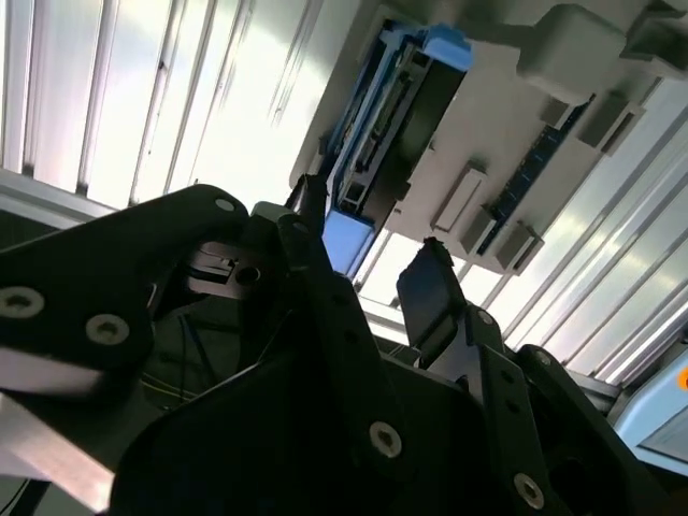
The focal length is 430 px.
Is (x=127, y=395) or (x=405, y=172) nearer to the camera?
(x=127, y=395)

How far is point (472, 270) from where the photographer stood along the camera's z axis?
381 millimetres

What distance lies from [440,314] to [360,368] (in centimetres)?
5.7

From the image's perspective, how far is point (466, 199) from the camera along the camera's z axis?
0.328m

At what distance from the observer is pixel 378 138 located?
6.51 inches

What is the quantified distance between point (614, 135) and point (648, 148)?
0.201 feet

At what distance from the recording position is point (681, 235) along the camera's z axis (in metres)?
0.367

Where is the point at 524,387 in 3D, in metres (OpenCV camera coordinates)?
(0.040, 0.029, 0.093)

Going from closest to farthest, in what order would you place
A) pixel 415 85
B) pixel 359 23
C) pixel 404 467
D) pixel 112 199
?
pixel 404 467, pixel 415 85, pixel 359 23, pixel 112 199

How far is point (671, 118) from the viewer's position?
1.038 feet

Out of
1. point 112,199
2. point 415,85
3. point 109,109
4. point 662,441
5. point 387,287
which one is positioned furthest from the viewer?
point 662,441

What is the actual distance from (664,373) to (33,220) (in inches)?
23.16

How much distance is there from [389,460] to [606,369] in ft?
1.573

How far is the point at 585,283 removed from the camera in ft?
1.278

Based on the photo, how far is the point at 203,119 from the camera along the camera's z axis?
0.310m

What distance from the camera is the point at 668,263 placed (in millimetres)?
381

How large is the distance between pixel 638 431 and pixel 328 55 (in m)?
0.480

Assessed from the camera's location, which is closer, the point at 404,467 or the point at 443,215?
the point at 404,467

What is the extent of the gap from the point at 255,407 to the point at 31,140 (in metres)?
0.345

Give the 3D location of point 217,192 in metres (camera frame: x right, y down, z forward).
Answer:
(-0.031, -0.016, 0.106)

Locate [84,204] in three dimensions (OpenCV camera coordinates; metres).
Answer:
(-0.206, -0.041, 0.338)

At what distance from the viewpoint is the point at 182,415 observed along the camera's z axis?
62 millimetres

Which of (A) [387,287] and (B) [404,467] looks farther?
(A) [387,287]
